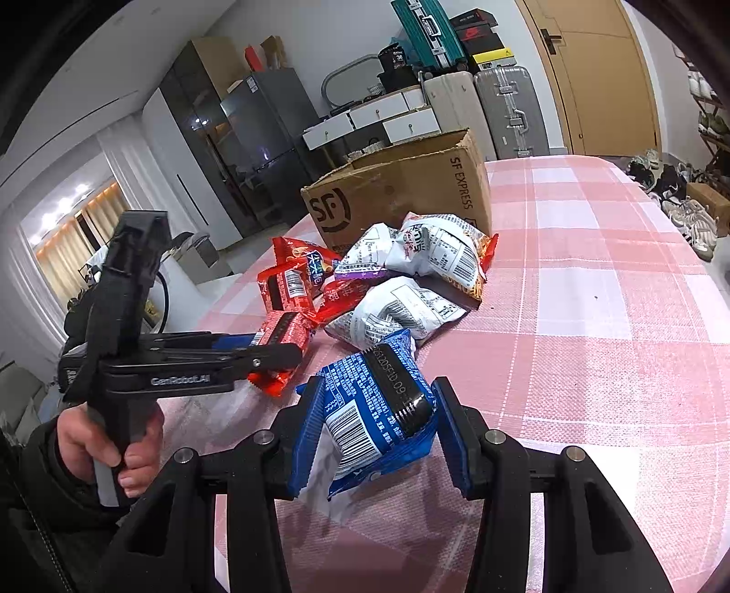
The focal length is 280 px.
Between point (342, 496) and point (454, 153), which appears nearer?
point (342, 496)

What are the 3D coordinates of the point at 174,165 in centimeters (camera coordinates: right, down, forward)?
(-242.0, -179.2, 233.7)

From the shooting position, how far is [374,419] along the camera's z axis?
10.3 centimetres

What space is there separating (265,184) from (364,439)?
2.690m

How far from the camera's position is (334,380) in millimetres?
121

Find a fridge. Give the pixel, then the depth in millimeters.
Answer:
(269,132), 1810 millimeters

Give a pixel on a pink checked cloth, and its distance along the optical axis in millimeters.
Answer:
(593, 319), 151 millimeters

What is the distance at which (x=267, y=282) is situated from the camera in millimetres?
283

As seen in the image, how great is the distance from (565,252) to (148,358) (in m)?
0.326

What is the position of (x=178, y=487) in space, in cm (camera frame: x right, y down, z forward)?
(-5.2, 4.5, 4.8)

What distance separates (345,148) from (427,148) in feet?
6.407

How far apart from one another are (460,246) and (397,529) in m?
0.192

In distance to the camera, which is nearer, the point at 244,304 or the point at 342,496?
the point at 342,496

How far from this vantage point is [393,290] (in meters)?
0.197

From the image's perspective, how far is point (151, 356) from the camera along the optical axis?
0.121 m

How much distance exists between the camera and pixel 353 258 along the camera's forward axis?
0.764 ft

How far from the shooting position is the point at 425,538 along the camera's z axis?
103mm

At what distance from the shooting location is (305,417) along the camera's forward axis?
0.276 feet

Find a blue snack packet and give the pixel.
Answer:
[378,411]

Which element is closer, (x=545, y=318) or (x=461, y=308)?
(x=545, y=318)
